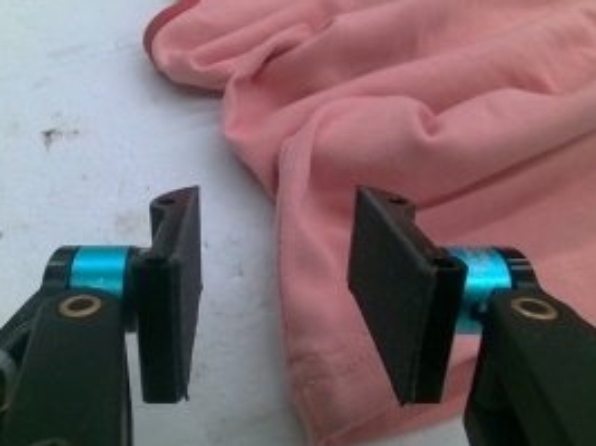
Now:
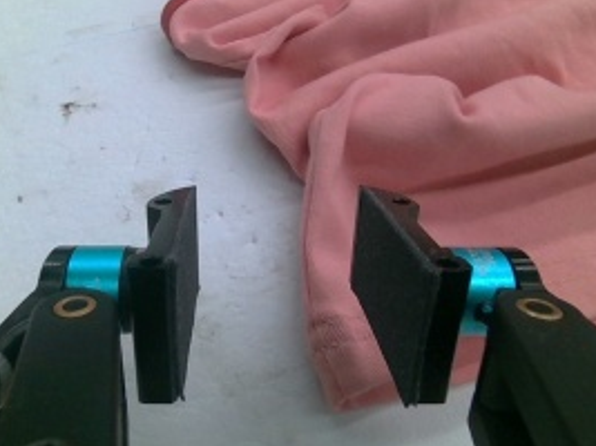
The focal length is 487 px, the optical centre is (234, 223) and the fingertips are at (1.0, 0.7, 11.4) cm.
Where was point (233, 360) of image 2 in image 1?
[219, 403]
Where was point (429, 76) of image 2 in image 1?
[399, 97]
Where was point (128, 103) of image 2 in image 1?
[110, 129]
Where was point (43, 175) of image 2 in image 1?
[24, 208]
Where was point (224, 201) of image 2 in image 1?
[209, 233]
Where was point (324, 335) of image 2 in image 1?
[302, 373]
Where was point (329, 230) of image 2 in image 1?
[304, 257]
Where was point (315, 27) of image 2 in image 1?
[297, 47]
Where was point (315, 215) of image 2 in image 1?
[288, 244]
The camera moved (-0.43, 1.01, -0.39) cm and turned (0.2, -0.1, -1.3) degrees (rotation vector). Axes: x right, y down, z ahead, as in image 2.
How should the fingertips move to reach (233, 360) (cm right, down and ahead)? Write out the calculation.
Same point in image 1: (219, 403)
Lens distortion: small
Corrected for the turn = (219, 403) rotated by (-0.2, 0.1, 1.3) degrees = (216, 405)
Shift in y = 405 − 360 = 45 px
Pixels from centre = 405 − 223 = 182 px
Depth = (focal length × move down − pixels from centre × move ahead) ÷ shift = (487 × 1.01 − 182 × (-0.39)) ÷ 45 = (491.87 − (-70.98)) ÷ 45 = 562.85 ÷ 45 = 12.5 cm
Right of the camera = (x − centre x) × depth ÷ focal length = (233 − 234) × 12.5 ÷ 487 = 0.0 cm
Down from the camera = (y − centre y) × depth ÷ focal length = (360 − 223) × 12.5 ÷ 487 = 3.5 cm
From the fingertips = (right, down, depth) − fingertips = (0.0, 3.5, 12.5) − (1.0, 0.7, 11.4) = (-1.0, 2.8, 1.1) cm
Between the fingers? no
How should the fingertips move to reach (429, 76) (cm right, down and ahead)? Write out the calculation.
Same point in image 1: (399, 97)
Lens distortion: small
Corrected for the turn = (399, 97) rotated by (-0.2, 0.1, 1.3) degrees = (403, 103)
Shift in y = 103 − 76 = 27 px
Pixels from centre = 103 − 223 = -120 px
Depth = (focal length × move down − pixels from centre × move ahead) ÷ shift = (487 × 1.01 − (-120) × (-0.39)) ÷ 27 = (491.87 − 46.8) ÷ 27 = 445.07 ÷ 27 = 16.5 cm
Right of the camera = (x − centre x) × depth ÷ focal length = (429 − 234) × 16.5 ÷ 487 = 6.6 cm
Down from the camera = (y − centre y) × depth ÷ focal length = (76 − 223) × 16.5 ÷ 487 = -5.0 cm
From the fingertips = (right, down, depth) − fingertips = (6.6, -5.0, 16.5) − (1.0, 0.7, 11.4) = (5.6, -5.7, 5.1) cm
Between the fingers? no
